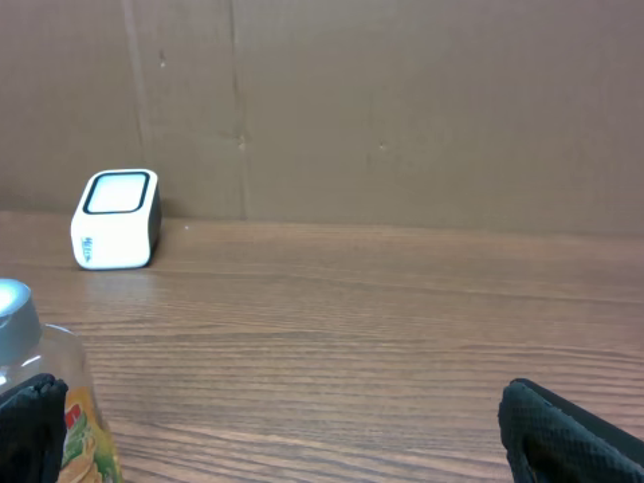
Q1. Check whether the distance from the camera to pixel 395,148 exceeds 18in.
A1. Yes

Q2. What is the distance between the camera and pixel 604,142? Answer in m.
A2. About 0.565m

